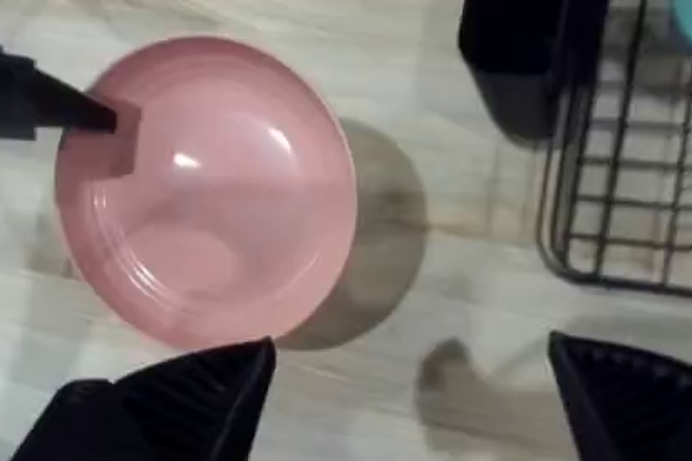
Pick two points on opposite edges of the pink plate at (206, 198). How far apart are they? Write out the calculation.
True span ≈ 17.2 cm
Edges: (61, 213), (352, 167)
Apparent span = √((352 − 61)² + (213 − 167)²) = 295 px
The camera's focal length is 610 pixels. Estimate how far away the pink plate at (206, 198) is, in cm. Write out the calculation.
Distance from the camera = focal length × true span / apparent span = 610 × 17.2 / 295 = 35.6 cm
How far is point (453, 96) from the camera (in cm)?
45.8
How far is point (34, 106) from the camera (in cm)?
28.6
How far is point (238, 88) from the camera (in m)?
0.347
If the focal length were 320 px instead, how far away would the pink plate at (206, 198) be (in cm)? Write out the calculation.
Distance from the camera = focal length × true span / apparent span = 320 × 17.2 / 295 = 18.7 cm
